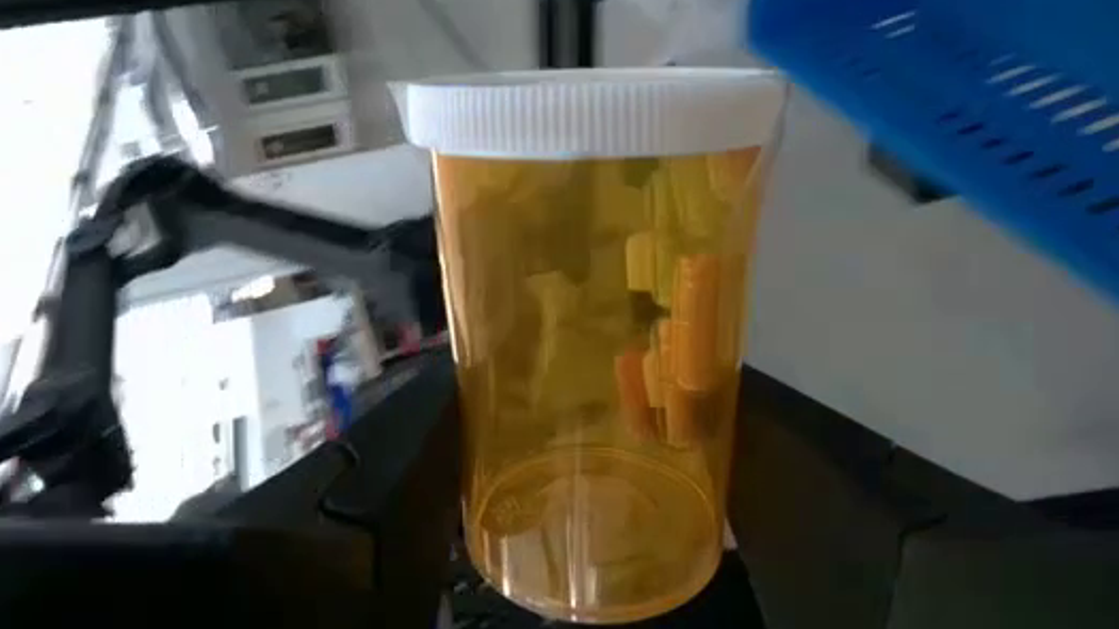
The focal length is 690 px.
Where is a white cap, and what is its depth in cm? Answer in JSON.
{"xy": [653, 111], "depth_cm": 7.2}
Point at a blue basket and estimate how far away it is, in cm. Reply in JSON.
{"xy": [1013, 71], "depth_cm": 19.1}
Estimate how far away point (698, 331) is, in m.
0.082
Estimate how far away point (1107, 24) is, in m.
0.173
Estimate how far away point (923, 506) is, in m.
0.060
